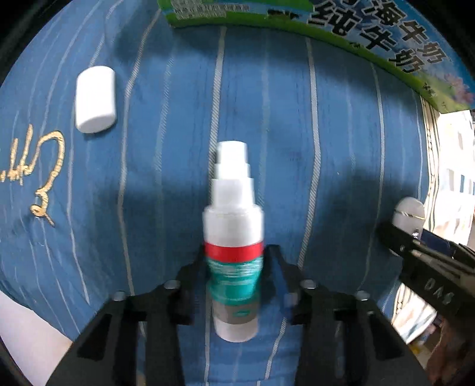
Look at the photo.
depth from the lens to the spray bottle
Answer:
Roughly 0.086 m.
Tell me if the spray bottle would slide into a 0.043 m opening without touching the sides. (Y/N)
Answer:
Y.
